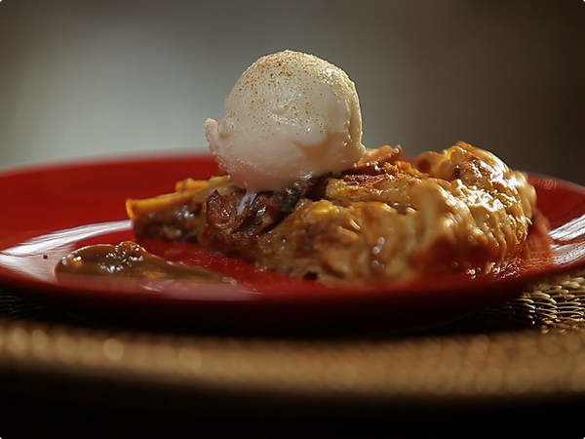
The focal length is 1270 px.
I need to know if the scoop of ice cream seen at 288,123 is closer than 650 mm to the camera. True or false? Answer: True
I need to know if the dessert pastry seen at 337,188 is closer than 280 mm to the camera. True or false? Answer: False
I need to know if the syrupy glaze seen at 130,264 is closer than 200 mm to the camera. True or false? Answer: False
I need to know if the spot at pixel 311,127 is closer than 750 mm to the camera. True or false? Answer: True
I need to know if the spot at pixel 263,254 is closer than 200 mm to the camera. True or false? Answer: False
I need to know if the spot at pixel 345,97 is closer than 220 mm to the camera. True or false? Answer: False
